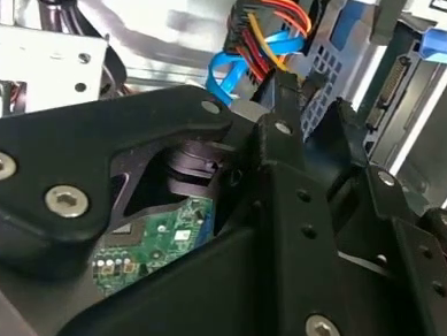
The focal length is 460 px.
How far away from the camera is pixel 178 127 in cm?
10.1

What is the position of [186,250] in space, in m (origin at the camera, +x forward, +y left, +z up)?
(0.448, 0.034, -0.078)

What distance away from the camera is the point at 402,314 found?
80 millimetres

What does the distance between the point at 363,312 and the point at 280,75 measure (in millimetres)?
91

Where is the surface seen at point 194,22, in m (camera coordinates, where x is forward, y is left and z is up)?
(0.321, 0.020, 0.103)

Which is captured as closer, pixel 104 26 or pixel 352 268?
pixel 352 268

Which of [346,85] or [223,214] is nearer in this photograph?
[223,214]

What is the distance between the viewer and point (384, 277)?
0.089 metres

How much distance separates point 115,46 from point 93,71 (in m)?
0.180

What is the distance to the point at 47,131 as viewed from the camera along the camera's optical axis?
8.3cm

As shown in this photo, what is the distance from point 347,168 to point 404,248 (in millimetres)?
44

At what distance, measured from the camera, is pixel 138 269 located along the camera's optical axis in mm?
444

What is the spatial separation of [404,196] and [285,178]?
0.144ft

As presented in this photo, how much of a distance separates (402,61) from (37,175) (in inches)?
6.81

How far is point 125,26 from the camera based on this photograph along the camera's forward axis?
30.9 cm

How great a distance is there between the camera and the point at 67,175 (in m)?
0.076

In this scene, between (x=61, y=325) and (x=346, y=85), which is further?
(x=346, y=85)

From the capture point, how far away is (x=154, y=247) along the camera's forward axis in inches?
16.92

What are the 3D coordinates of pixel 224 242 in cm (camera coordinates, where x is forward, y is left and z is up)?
(8.2, 0.0, -1.3)

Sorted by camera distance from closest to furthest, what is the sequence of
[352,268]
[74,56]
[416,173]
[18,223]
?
1. [18,223]
2. [352,268]
3. [74,56]
4. [416,173]

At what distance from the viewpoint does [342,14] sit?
22.2cm

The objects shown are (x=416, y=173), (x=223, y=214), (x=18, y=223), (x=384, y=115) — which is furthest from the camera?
(x=416, y=173)

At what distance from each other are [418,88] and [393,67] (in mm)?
20
